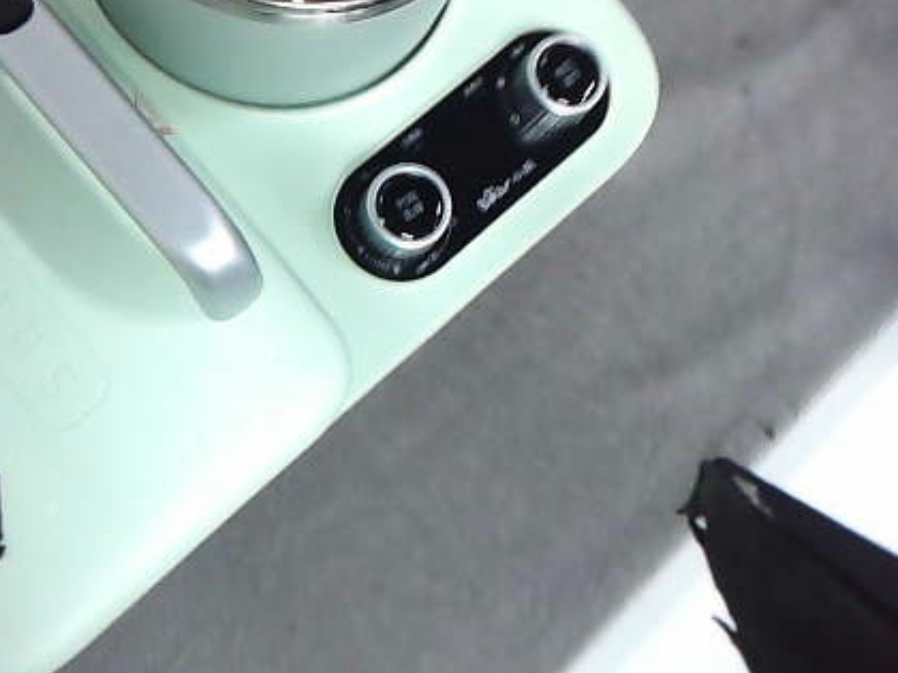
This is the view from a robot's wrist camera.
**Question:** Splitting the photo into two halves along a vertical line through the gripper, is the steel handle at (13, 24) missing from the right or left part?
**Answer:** right

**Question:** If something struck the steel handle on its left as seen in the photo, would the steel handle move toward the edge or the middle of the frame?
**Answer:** the middle

